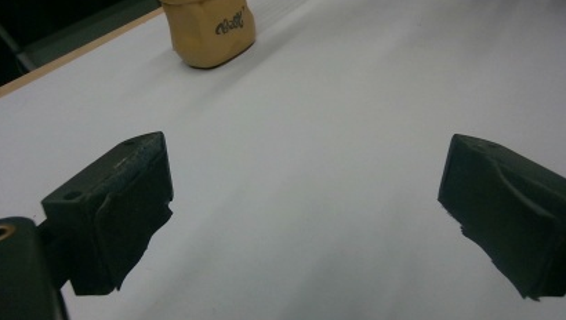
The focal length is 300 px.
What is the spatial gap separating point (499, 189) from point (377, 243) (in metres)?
0.079

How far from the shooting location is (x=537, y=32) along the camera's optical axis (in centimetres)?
24.5

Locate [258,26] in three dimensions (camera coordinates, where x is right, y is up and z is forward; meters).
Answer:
(-0.028, 0.154, 0.345)

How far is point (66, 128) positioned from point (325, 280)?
255 mm

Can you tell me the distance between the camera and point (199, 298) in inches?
5.44

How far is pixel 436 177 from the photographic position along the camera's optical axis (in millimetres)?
162

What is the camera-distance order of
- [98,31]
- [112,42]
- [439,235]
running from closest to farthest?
[439,235] → [112,42] → [98,31]

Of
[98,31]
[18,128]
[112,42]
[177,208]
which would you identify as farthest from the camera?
[98,31]

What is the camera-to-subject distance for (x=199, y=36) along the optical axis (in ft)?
0.869

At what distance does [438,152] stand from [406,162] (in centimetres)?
2.0

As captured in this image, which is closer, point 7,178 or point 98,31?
point 7,178

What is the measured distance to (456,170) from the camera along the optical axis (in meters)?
0.085

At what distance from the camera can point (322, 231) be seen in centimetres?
15.2

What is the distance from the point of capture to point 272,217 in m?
0.162

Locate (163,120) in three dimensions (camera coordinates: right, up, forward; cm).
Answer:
(-9.7, 3.2, 24.3)

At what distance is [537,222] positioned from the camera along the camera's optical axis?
0.200 ft

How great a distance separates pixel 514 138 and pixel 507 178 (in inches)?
5.24

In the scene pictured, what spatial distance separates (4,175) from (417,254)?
289 millimetres

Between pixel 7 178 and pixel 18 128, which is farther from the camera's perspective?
pixel 18 128

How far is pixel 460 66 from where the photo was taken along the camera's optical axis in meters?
0.229

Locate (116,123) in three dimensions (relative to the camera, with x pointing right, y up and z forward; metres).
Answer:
(-0.140, 0.031, 0.252)

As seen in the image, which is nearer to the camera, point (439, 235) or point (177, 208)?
point (439, 235)

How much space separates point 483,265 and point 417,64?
168 mm
